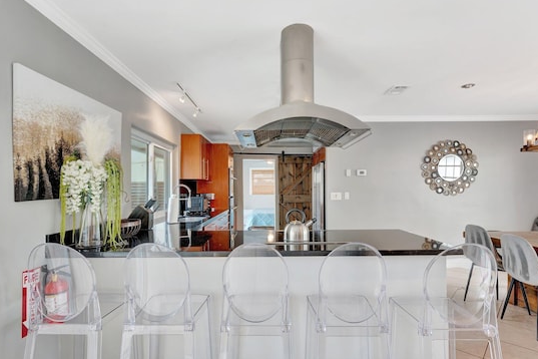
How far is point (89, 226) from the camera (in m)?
2.19
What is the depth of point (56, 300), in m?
1.76
